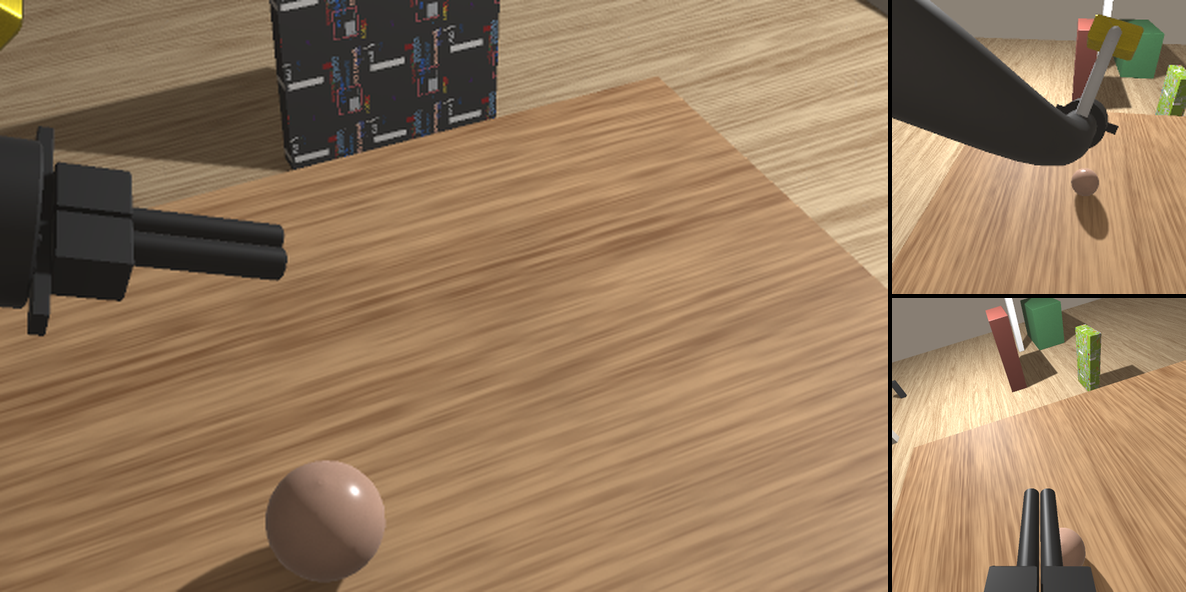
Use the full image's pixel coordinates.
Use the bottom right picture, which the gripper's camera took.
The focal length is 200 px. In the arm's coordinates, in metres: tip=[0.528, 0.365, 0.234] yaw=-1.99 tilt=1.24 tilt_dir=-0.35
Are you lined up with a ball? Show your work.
Ball: at (1071, 548)
Where the gripper would land if lowered straight down: (1060, 549)
Gap right in the picture ≈ 0.014 m
Gap up in the picture ≈ 0.002 m
Picture right, in the arm's axes = (cos(yaw), sin(yaw)) = (cos(-1.99), sin(-1.99)) = (-0.407, -0.913)
Picture up, in the arm's axes = (-sin(yaw), cos(yaw)) = (0.913, -0.407)
Move = gap right × picture right + gap up × picture up = 0.014 × (-0.407, -0.913) + 0.002 × (0.913, -0.407) = (-0.004, -0.014) m
Goal = tip + move = (0.528, 0.365) + (-0.004, -0.014) = (0.524, 0.351) m
Distance to move = √((-0.004)² + (-0.014)²) = 0.015 m
Lined up (within 0.02 m)? 0.015 < 0.02, so yes
